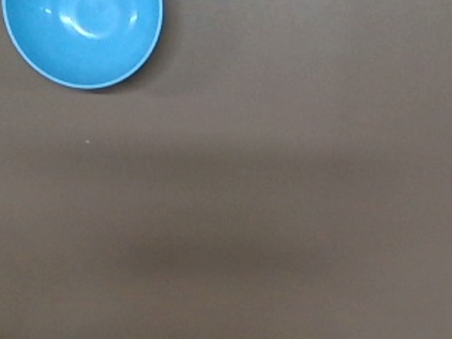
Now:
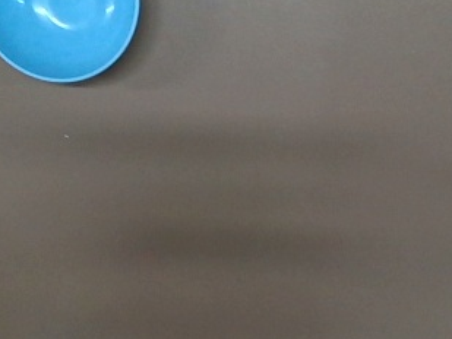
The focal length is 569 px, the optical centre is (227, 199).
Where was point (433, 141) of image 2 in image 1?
[442, 149]
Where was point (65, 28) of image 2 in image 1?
[88, 36]
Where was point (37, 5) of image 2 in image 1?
[63, 14]
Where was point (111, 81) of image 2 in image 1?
[132, 88]
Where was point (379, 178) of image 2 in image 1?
[390, 185]
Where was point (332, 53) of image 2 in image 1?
[346, 63]
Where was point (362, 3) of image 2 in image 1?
[374, 16]
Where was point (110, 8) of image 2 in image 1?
[133, 18]
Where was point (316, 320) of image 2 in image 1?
[327, 324]
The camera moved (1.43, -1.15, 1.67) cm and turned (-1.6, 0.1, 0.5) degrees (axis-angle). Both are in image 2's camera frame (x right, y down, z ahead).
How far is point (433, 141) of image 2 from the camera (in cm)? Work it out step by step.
Same point in image 1: (442, 149)
Lens distortion: small
Corrected for the turn = (442, 149) rotated by (1.6, -0.1, -0.5) degrees = (441, 131)
Shift in y = 131 − 141 = -10 px
Pixels from centre = 131 − 199 = -68 px
Depth = (focal length × move down − pixels from centre × move ahead) ÷ shift = (569 × (-1.15) − (-68) × 1.67) ÷ (-10) = (-654.35 − (-113.56)) ÷ (-10) = -540.79 ÷ (-10) = 54.1 cm
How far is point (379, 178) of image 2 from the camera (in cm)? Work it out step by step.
Same point in image 1: (390, 185)
Lens distortion: small
Corrected for the turn = (390, 185) rotated by (1.6, -0.1, -0.5) degrees = (389, 168)
Shift in x = 389 − 379 = 10 px
Pixels from centre = 389 − 227 = 162 px
Depth = (focal length × move right − pixels from centre × move ahead) ÷ shift = (569 × 1.43 − 162 × 1.67) ÷ 10 = (813.67 − 270.54) ÷ 10 = 543.13 ÷ 10 = 54.3 cm
